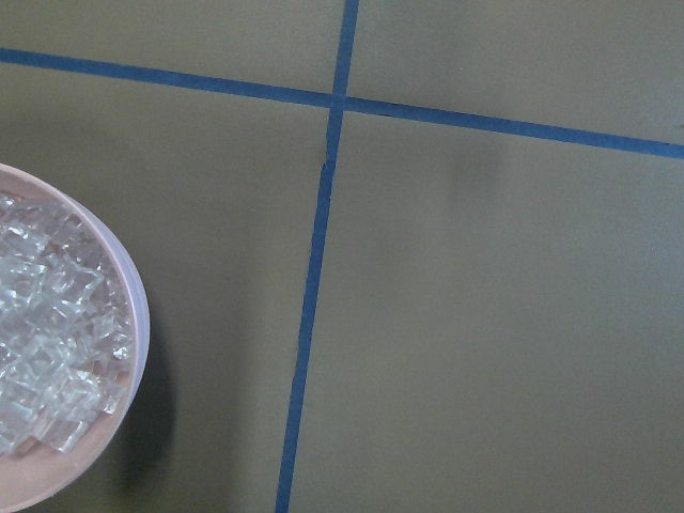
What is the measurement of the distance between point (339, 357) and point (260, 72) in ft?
0.717

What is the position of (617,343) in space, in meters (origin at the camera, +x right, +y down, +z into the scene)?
(0.208, 0.067, 0.375)

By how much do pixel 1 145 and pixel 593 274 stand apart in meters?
0.448

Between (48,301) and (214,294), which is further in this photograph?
(214,294)

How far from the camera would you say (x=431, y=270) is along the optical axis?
370mm

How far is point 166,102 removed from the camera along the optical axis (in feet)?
1.181

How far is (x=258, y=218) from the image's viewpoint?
365 mm

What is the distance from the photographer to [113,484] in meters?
0.371

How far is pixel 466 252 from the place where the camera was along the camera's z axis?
1.212ft

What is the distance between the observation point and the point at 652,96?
36.7 cm

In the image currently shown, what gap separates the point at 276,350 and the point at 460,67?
0.249 metres

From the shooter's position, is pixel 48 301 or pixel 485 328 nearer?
pixel 48 301

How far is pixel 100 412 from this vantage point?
31.6cm

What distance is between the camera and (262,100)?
1.185 feet

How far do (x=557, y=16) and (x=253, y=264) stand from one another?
28.9cm

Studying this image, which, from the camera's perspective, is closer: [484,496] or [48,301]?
[48,301]

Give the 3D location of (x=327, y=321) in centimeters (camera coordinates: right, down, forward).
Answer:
(-1.2, 5.0, 37.0)

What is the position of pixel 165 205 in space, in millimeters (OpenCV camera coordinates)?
(-131, -36, 363)

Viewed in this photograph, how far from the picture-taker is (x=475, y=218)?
0.368m

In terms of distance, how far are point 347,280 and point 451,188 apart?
103 mm

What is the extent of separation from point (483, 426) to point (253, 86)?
0.307 m
